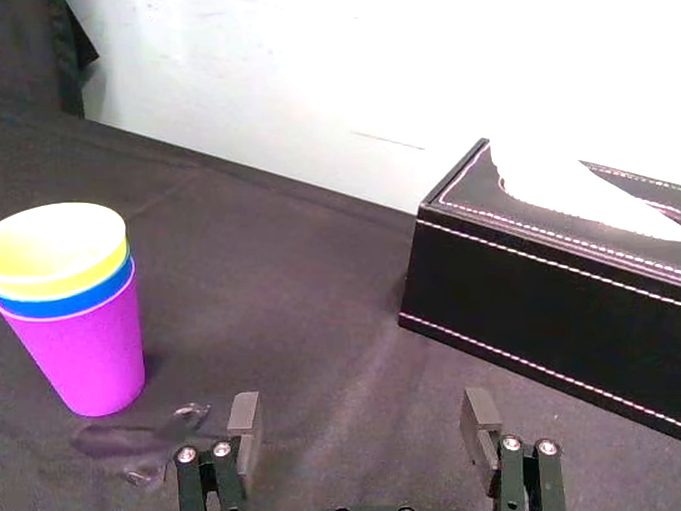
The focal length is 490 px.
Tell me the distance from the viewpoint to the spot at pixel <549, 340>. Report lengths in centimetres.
28.6 cm.

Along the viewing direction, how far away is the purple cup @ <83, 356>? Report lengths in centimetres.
23.0 cm.

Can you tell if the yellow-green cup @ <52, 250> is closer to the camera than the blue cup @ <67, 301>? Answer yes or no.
No.

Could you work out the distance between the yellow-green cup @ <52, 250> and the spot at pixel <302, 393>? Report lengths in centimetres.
15.6 cm.

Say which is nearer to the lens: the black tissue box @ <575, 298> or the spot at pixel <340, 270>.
The black tissue box @ <575, 298>.

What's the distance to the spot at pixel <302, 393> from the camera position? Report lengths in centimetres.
28.7 cm.

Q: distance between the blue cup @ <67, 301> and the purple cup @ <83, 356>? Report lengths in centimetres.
3.6 cm.

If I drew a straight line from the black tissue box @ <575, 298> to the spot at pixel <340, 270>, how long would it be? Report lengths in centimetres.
17.6 cm.

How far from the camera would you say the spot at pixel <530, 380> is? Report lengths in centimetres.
30.6 cm.

